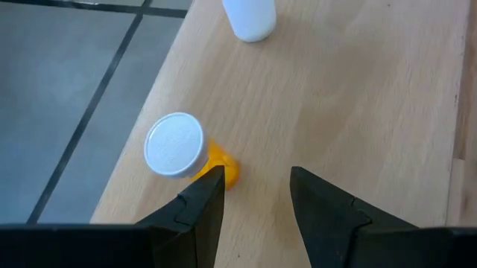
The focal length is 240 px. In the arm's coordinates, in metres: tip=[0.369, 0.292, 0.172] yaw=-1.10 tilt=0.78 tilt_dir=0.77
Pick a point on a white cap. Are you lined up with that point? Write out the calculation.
White cap: at (179, 149)
Spot straight below the gripper: (273, 189)
Error right in the image ~ -0.026 m
Error up in the image ~ 0.006 m
Image right, in the arm's axes = (cos(yaw), sin(yaw)) = (cos(-1.10), sin(-1.10)) = (0.454, -0.891)
Image up, in the arm's axes = (-sin(yaw), cos(yaw)) = (0.891, 0.454)
Move = error right * image right + error up * image up = -0.026 * (0.454, -0.891) + 0.006 * (0.891, 0.454) = (-0.006, 0.026) m
New position = tip + move = (0.369, 0.292) + (-0.006, 0.026) = (0.363, 0.318) m
Length of the move = sqrt((-0.006)**2 + 0.026**2) = 0.027 m
Lined up (within 0.02 m)? 0.027 >= 0.02, so no
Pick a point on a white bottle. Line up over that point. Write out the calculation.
White bottle: at (250, 18)
Spot straight below the gripper: (273, 189)
Error right in the image ~ -0.005 m
Error up in the image ~ 0.107 m
Image right, in the arm's axes = (cos(yaw), sin(yaw)) = (cos(-1.10), sin(-1.10)) = (0.454, -0.891)
Image up, in the arm's axes = (-sin(yaw), cos(yaw)) = (0.891, 0.454)
Move = error right * image right + error up * image up = -0.005 * (0.454, -0.891) + 0.107 * (0.891, 0.454) = (0.093, 0.053) m
New position = tip + move = (0.369, 0.292) + (0.093, 0.053) = (0.462, 0.345) m
Length of the move = sqrt(0.093**2 + 0.053**2) = 0.107 m
Lined up before moving (within 0.02 m)? 0.107 >= 0.02, so no
